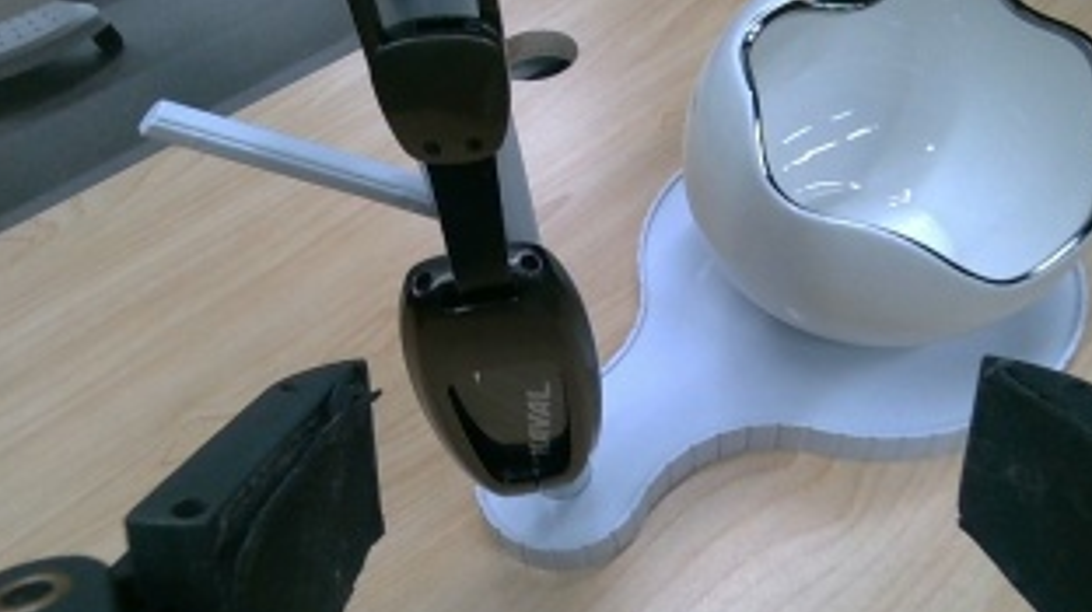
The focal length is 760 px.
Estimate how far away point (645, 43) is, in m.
0.418
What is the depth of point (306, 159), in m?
0.144
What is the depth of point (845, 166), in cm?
29.7
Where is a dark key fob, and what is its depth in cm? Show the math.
Location: (498, 347)
Edges: (414, 387), (593, 357)
Size in the image = sqrt((593 - 414)^2 + (387 - 357)^2) = 181 px
Actual size: about 4.0 cm
Depth = focal length * actual size / size in the image = 760 * 4.0 / 181 = 16.8 cm
